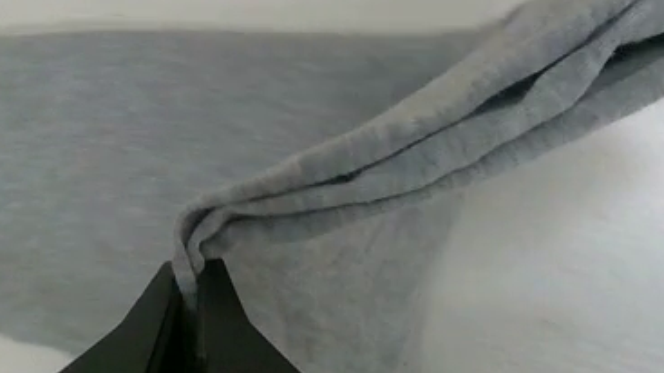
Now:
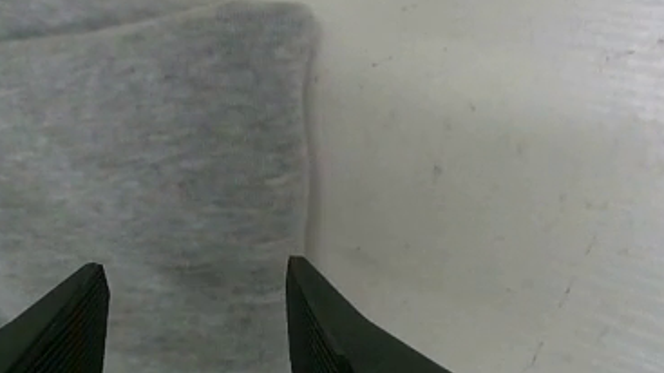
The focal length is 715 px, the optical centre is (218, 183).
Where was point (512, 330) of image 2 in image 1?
[430, 227]
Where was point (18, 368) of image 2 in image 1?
on the gripper
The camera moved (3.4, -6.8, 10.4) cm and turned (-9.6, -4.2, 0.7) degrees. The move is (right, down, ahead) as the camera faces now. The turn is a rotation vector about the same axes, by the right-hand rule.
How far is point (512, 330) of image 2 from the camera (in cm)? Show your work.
Match in image 1: (430, 227)
Lens distortion: small
Corrected for the turn = (430, 227) rotated by (9.6, 4.2, -0.7) degrees = (489, 103)
Parallax in y = 103 - 330 = -227 px
Pixels from centre = 103 - 183 = -80 px
Depth = (focal length × move down - pixels from centre × move ahead) / parallax = (715 × (-6.8) - (-80) × 10.4) / (-227) = (-4862 - (-832)) / (-227) = -4030 / (-227) = 17.8 cm
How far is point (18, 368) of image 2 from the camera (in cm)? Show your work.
Match in image 1: it moves with the camera, so can't triangulate
Estimated depth ≈ 9.2 cm
